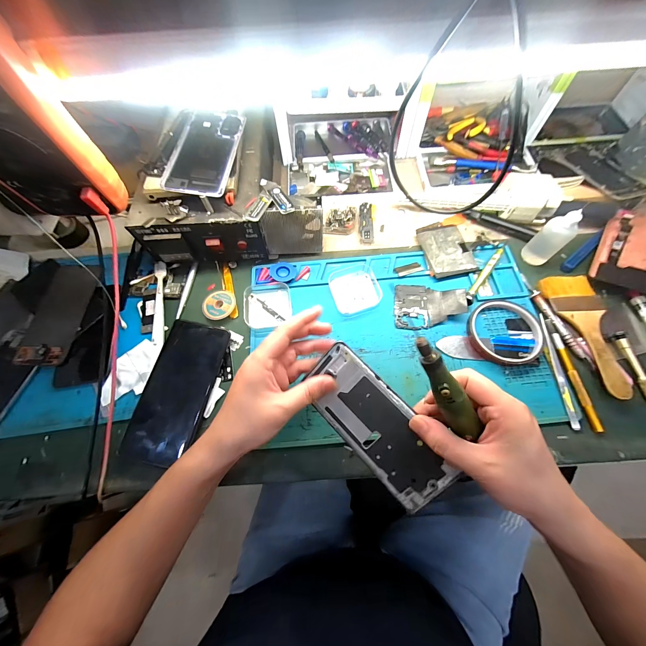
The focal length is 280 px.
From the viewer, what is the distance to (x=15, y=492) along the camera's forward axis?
298 millimetres

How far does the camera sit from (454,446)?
8.70 inches

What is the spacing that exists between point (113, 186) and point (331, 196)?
30.1 centimetres

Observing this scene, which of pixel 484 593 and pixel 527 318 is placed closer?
pixel 527 318

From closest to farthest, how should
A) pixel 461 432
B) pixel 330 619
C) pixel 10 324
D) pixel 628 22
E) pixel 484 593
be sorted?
pixel 461 432
pixel 628 22
pixel 330 619
pixel 10 324
pixel 484 593

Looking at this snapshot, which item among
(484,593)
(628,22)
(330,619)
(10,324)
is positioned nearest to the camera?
(628,22)

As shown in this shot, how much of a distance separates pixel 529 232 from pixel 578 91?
46.1 centimetres

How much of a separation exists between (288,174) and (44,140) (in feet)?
1.10

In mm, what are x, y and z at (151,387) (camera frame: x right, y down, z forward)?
(-202, 75, 323)

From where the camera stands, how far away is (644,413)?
0.31 m

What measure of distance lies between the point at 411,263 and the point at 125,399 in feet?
1.35

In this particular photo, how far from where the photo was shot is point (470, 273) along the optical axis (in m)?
0.39

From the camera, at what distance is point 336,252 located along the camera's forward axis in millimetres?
416

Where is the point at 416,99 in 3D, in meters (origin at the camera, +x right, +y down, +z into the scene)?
(0.139, -0.333, 0.409)

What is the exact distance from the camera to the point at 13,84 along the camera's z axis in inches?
6.94

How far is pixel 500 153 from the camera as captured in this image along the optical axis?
455 millimetres

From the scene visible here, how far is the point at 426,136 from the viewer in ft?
1.60

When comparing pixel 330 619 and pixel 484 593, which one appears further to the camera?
pixel 484 593

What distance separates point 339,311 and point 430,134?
0.37 meters

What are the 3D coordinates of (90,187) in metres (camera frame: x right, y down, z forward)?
(-0.207, -0.120, 0.245)

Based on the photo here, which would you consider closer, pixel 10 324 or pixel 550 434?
pixel 550 434

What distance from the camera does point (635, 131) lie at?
1.373 feet

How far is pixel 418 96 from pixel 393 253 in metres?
0.23
